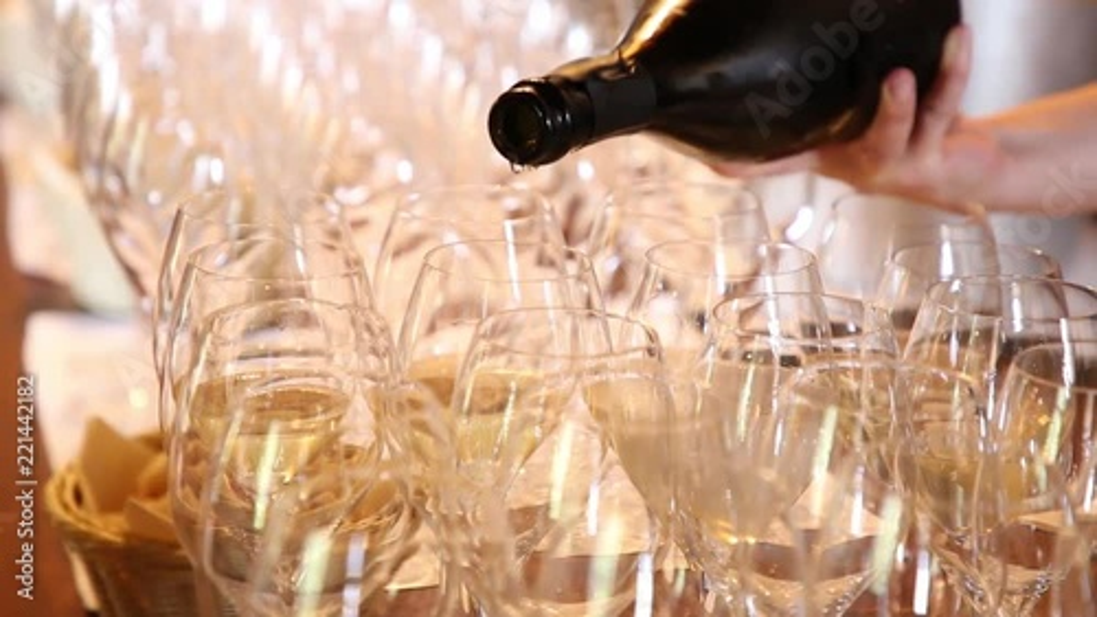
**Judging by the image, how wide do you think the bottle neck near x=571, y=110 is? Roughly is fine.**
Something like 28 millimetres.

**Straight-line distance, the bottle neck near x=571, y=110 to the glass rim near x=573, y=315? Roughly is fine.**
It comes to 114 millimetres.

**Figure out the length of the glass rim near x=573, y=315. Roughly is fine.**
Around 56 millimetres long.

